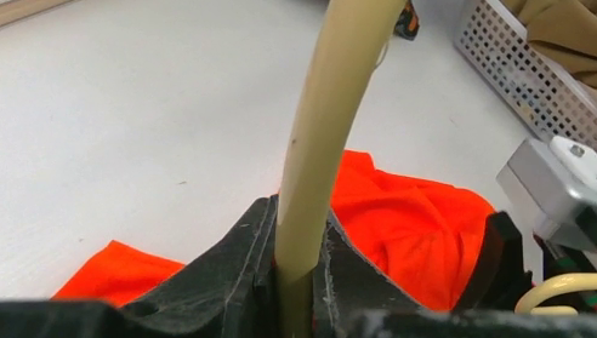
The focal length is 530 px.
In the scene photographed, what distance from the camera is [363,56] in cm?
6.7

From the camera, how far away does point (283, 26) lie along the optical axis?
0.592 metres

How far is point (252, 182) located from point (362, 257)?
0.375 m

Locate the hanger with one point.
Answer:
(364, 61)

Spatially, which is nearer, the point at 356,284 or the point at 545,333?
the point at 545,333

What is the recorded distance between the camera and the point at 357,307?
77mm

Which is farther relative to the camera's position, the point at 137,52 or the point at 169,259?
the point at 137,52

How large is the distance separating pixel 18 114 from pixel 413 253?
13.55 inches

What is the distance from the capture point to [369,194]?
1.550 feet

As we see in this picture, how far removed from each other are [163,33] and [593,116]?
0.442 meters

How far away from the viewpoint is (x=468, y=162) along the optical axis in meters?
0.560

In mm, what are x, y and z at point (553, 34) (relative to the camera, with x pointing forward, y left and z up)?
(500, -249, 132)

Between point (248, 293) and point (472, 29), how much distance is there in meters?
0.602

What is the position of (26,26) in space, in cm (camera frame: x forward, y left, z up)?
(49.0, 25.3, 13.3)

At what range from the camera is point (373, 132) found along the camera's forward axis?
54.6cm

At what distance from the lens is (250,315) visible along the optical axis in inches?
2.80

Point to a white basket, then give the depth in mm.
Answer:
(522, 79), 580 mm

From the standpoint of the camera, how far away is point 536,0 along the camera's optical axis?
55.9 centimetres

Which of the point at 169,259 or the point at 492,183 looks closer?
the point at 169,259
